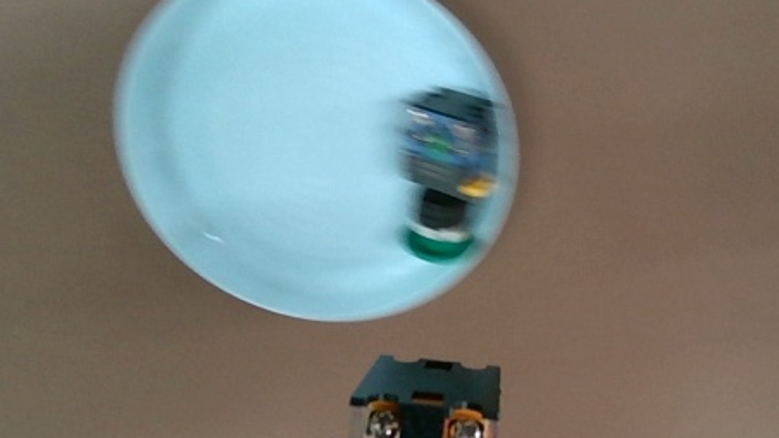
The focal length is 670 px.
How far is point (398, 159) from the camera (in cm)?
33.7
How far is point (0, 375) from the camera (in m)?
0.400
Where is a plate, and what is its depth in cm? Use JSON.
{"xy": [266, 81], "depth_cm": 31.8}
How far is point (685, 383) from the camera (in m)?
0.416
